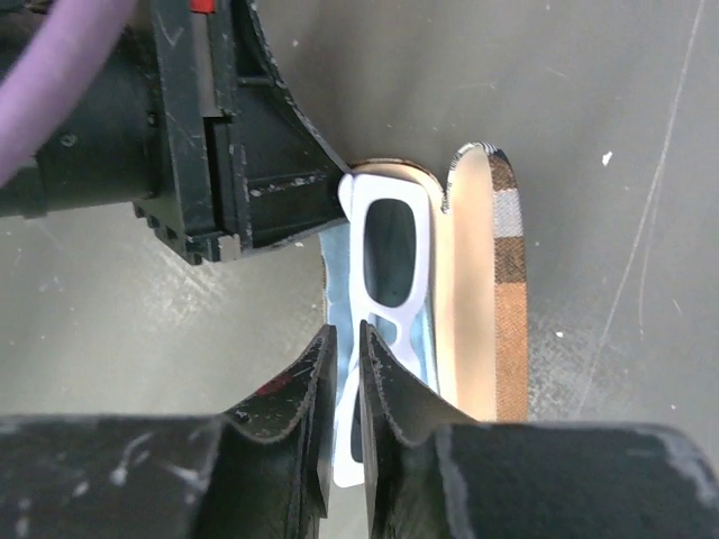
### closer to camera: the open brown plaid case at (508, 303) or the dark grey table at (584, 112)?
open brown plaid case

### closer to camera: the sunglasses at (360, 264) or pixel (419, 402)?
pixel (419, 402)

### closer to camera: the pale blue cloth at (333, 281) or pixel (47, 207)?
pixel (47, 207)

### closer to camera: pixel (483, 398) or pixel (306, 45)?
pixel (483, 398)

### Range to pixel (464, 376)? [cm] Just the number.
19.3

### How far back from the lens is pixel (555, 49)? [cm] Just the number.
21.2

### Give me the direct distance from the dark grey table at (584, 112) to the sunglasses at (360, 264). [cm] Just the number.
13.2

